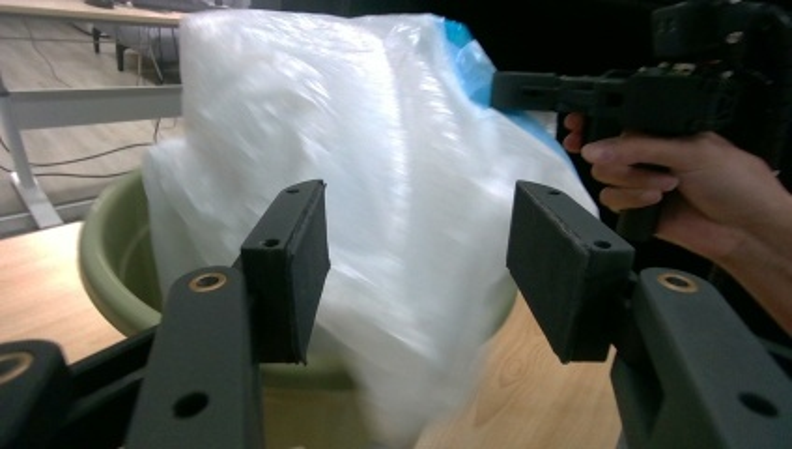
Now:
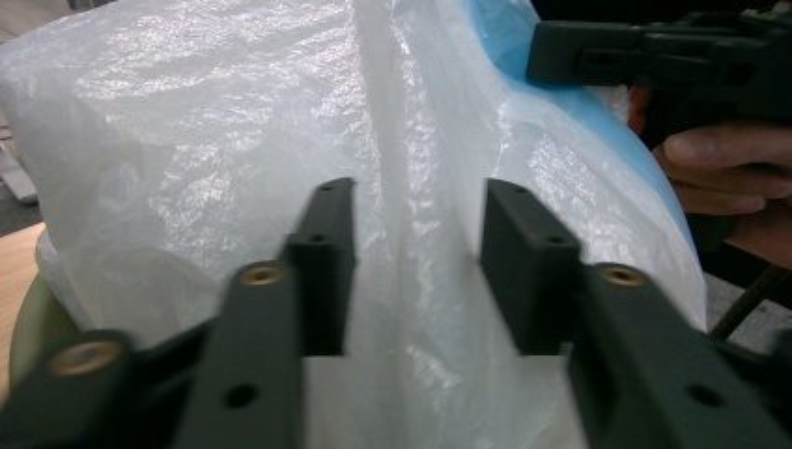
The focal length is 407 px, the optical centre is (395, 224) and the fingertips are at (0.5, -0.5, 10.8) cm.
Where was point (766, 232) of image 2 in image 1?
[679, 224]
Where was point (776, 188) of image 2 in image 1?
[666, 183]
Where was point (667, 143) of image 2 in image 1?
[584, 149]
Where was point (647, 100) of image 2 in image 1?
[580, 125]
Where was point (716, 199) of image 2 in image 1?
[630, 194]
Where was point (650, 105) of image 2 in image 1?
[584, 129]
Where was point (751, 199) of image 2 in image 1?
[653, 193]
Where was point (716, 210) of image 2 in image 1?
[632, 204]
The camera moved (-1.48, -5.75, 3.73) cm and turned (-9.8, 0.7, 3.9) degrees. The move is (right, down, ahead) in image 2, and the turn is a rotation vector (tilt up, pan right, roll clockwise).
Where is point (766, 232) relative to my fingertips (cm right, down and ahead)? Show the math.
In image 1: (679, 224)
Lens distortion: small
Corrected for the turn = (679, 224) rotated by (9.8, -0.7, -3.9) degrees = (674, 135)
Shift in y = 135 − 232 = -97 px
Pixels from centre = 135 − 224 = -89 px
Depth = (focal length × move down − pixels from centre × move ahead) / shift = (407 × (-5.75) − (-89) × 3.73) / (-97) = (-2340.25 − (-331.97)) / (-97) = -2008.28 / (-97) = 20.7 cm
Right of the camera ≈ 19.1 cm
Down from the camera ≈ 0.4 cm
From the fingertips = (right, down, depth) − fingertips = (19.1, 0.4, 20.7) − (0.5, -0.5, 10.8) = (18.6, 0.9, 9.9) cm
If I closed now, would that point be between the fingertips? no
